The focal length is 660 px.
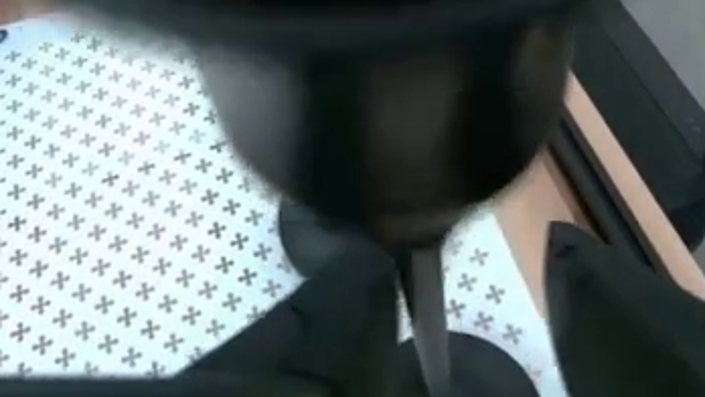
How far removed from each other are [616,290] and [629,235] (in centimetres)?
32.7

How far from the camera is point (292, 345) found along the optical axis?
6.7 centimetres

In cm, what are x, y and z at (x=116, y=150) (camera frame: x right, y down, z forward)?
(-10.2, -2.2, 29.6)

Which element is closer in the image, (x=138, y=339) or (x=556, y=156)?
(x=138, y=339)

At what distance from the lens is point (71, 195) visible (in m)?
0.29

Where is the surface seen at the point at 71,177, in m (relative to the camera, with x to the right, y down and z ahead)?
(-0.120, -0.010, 0.293)

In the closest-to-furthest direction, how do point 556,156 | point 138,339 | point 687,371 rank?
point 687,371
point 138,339
point 556,156

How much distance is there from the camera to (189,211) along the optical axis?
0.910ft

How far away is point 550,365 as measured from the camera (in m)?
0.23

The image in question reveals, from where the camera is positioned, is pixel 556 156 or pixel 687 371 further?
pixel 556 156

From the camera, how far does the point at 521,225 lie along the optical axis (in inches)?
15.82

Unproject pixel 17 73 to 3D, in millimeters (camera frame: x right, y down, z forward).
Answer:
(-160, -60, 324)

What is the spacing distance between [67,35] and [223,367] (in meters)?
0.31

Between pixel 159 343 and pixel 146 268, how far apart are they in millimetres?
31

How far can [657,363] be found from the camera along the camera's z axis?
0.06 meters

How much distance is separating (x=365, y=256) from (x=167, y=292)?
0.19 meters

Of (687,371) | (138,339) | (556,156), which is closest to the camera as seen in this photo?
(687,371)

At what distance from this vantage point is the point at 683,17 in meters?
1.45

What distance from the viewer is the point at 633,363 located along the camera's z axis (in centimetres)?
6.9

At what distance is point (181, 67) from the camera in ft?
1.03

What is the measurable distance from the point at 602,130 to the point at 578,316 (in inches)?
13.91

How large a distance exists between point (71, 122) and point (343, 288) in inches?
10.39

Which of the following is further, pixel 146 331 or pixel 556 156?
pixel 556 156
